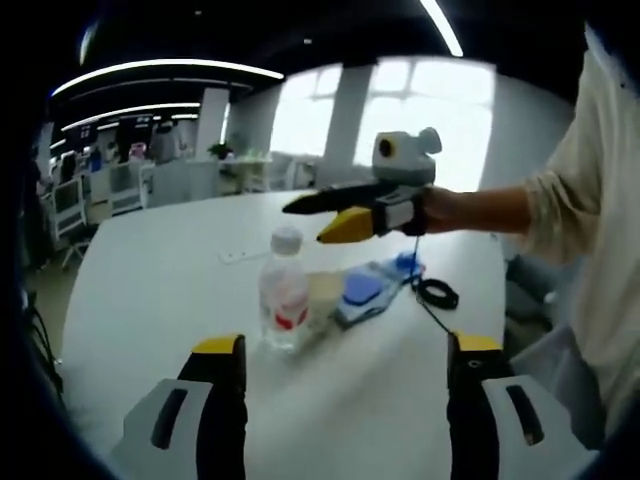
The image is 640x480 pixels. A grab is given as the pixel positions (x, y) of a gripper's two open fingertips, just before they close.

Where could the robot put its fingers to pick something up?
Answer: [[257, 253], [312, 267]]

